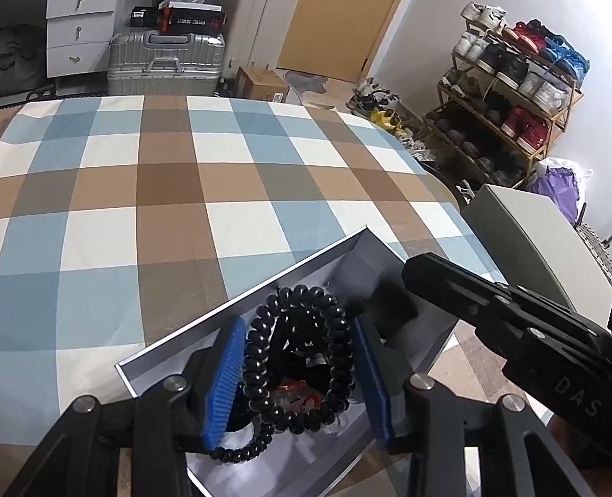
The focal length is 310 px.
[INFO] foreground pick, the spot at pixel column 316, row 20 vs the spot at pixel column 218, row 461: the spot at pixel column 218, row 461
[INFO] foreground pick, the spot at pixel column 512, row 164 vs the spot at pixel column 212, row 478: the spot at pixel column 212, row 478
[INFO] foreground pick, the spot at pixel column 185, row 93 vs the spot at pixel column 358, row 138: the spot at pixel column 358, row 138
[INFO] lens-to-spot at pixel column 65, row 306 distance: 165mm
